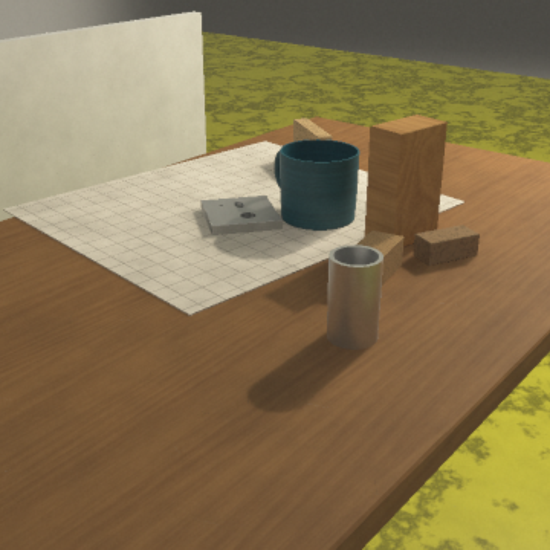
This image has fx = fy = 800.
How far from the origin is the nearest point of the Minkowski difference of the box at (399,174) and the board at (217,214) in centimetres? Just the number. 9.9
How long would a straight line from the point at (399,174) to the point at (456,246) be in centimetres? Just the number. 9.9
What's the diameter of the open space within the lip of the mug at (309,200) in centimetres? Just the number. 9.0
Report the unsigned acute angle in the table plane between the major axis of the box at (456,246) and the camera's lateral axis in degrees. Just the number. 25
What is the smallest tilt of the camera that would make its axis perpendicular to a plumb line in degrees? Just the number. 26
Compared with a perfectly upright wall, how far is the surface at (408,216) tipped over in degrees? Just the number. 0
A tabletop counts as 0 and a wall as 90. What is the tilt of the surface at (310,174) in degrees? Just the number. 90
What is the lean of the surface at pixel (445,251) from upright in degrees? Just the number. 0
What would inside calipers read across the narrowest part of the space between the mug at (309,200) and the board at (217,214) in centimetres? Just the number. 0.6
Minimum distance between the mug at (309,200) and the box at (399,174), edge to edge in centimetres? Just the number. 4.1
